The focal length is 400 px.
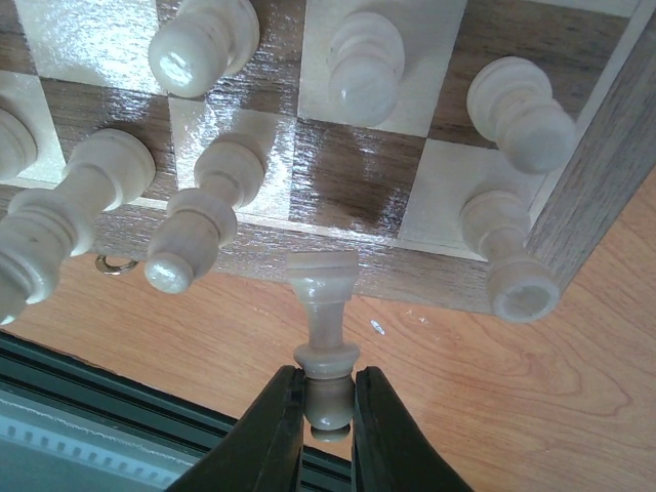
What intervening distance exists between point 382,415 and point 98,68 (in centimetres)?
9.4

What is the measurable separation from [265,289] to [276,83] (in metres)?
0.09

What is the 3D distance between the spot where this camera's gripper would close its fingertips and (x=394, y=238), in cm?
4.2

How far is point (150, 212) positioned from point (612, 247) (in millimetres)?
151

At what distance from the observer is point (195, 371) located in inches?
8.15

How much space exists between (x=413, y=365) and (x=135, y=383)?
0.15 meters

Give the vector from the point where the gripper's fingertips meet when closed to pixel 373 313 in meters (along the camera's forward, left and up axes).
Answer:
(0.072, -0.018, 0.004)

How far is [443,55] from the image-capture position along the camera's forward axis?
8.2 cm

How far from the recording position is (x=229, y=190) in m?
0.09

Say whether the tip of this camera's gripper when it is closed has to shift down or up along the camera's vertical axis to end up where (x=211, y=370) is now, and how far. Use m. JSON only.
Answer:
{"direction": "down", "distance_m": 0.032}

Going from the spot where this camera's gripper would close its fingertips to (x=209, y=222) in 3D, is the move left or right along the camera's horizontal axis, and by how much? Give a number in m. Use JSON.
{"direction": "left", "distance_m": 0.024}

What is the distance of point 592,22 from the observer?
7.6cm

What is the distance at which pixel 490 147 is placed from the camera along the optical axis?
9.3 centimetres

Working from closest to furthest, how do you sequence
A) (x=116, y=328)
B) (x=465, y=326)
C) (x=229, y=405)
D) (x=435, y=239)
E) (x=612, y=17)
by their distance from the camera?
(x=612, y=17), (x=435, y=239), (x=465, y=326), (x=116, y=328), (x=229, y=405)

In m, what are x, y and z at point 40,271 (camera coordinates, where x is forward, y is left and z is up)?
(0.069, 0.050, -0.005)

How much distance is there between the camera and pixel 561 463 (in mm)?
231

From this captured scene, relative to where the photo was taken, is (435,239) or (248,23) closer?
(248,23)

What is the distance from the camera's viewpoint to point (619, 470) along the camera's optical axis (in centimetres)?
23.0

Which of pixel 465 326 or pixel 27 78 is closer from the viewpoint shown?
pixel 27 78

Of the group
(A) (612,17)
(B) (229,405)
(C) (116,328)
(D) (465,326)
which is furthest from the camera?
(B) (229,405)

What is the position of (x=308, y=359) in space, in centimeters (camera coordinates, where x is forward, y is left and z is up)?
(8.7, 0.4, -2.5)

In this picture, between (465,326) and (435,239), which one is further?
(465,326)

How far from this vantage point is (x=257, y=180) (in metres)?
0.10

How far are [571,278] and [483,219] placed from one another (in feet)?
0.13

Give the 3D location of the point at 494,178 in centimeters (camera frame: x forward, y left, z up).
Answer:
(9.8, -4.1, 1.6)

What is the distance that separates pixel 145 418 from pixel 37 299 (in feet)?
0.67

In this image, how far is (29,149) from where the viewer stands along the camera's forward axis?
10.2cm
